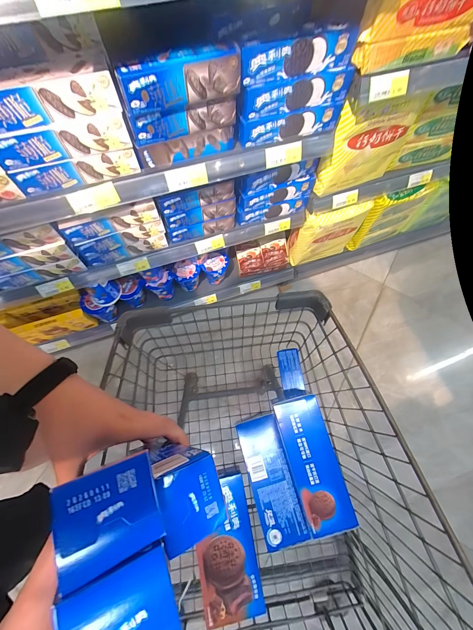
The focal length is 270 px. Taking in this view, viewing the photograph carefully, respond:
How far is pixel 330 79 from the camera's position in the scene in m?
0.50

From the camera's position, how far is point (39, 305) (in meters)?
0.88

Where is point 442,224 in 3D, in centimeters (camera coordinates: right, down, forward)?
(90.7, -39.8, 118.5)

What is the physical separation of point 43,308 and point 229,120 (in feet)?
2.67

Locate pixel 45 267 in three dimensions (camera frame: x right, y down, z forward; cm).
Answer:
(-48.6, -12.1, 68.7)

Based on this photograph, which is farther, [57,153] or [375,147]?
[375,147]

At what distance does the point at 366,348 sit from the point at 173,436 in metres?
1.05

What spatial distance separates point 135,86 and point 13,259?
0.49m

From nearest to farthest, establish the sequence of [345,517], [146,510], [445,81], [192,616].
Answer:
[146,510], [345,517], [192,616], [445,81]

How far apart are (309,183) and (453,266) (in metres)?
0.90

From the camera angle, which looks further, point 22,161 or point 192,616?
point 192,616

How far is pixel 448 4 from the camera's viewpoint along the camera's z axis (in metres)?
0.45

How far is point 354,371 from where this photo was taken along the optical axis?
1.09m

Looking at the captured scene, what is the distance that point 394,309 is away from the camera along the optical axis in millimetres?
1206

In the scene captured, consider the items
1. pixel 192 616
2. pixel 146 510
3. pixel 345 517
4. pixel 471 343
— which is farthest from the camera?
pixel 471 343

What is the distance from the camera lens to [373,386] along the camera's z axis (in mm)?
394

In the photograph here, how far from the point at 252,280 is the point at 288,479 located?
70.6 cm

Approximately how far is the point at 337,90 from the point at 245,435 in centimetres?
70.8

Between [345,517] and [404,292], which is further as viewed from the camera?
[404,292]

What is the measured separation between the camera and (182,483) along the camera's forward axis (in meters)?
0.20

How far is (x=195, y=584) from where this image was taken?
0.56m

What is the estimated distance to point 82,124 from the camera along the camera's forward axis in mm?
434

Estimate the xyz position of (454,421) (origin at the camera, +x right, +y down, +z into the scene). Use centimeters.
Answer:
(85.2, 41.6, 105.6)
